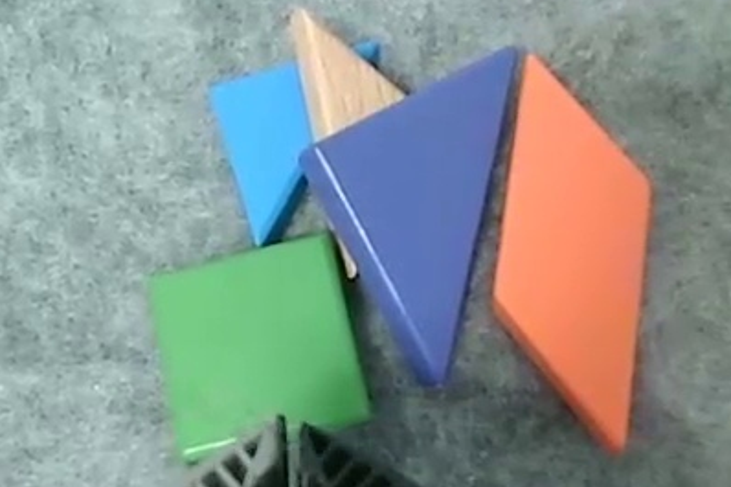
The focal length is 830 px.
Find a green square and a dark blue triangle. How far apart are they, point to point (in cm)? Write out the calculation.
Green square: pixel (254, 324), depth ≈ 14.2 cm
Dark blue triangle: pixel (397, 181), depth ≈ 14.3 cm
Offset in the image plane ≈ 3.5 cm
Depth offset = 14.3 - 14.2 = 0.1 cm
Total distance = √(offset in the image plane² + depth offset²) = √(3.5² + 0.1²) = 3.5 cm
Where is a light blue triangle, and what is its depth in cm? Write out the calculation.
Location: (258, 107)
Edges: (251, 75), (290, 214)
Span in pixels = √((290 - 251)² + (214 - 75)²) = 144 px
Actual span ≈ 2.8 cm
Distance from the camera = focal length × actual span / span in pixels = 830 × 2.8 / 144 = 16.1 cm
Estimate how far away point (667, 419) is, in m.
0.146
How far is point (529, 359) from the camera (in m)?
0.151
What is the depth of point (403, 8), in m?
0.169
